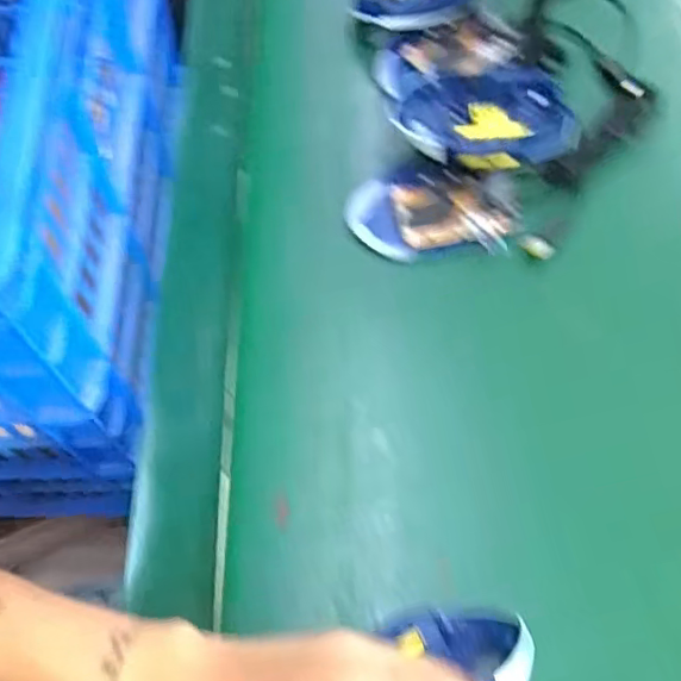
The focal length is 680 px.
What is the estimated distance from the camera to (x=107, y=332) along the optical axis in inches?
17.78

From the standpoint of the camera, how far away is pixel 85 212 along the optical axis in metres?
0.428

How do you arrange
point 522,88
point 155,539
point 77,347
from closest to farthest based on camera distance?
1. point 155,539
2. point 77,347
3. point 522,88

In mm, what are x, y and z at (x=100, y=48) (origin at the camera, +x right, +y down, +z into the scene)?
(-166, -199, 475)

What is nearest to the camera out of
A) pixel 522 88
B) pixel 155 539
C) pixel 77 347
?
pixel 155 539

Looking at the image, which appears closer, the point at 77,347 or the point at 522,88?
the point at 77,347

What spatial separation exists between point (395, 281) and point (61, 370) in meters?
0.221

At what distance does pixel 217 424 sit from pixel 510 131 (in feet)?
0.879

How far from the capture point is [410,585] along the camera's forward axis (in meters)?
0.356

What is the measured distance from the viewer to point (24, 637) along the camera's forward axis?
29.6 centimetres

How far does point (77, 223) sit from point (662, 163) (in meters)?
0.403

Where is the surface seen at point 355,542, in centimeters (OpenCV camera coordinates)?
(0.8, 11.2, 36.7)

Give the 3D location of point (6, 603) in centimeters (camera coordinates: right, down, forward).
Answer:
(-16.0, 12.6, 30.5)

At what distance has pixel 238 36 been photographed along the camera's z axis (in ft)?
1.746

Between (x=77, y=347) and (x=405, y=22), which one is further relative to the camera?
(x=405, y=22)

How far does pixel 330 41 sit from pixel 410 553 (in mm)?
384

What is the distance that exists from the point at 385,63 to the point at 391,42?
0.050 feet

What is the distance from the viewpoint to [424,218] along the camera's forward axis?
45.9 cm

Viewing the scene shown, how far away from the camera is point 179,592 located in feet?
1.138

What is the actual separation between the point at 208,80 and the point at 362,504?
335mm

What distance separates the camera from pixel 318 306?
456 mm

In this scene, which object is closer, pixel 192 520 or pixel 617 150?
pixel 192 520

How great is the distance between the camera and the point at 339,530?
370mm
